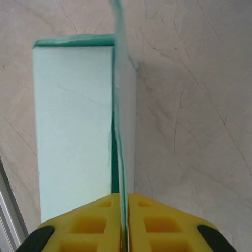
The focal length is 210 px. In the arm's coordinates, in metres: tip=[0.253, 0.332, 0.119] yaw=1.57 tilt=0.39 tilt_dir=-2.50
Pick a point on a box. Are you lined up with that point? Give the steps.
Box: pixel (74, 120)
Going straight down, the gripper lands at: (151, 146)
Offset right in the image ≈ -0.026 m
Offset up in the image ≈ 0.036 m
Image right, in the arm's axes = (cos(yaw), sin(yaw)) = (cos(1.57), sin(1.57)) = (0.001, 1.000)
Image up, in the arm's axes = (-sin(yaw), cos(yaw)) = (-1.000, 0.001)
Move = offset right × image right + offset up × image up = -0.026 × (0.001, 1.000) + 0.036 × (-1.000, 0.001) = (-0.036, -0.026) m
New position = tip + move = (0.253, 0.332) + (-0.036, -0.026) = (0.217, 0.306) m
Distance to move = √((-0.036)² + (-0.026)²) = 0.044 m
Lined up (within 0.02 m)? 0.044 ≥ 0.02, so no
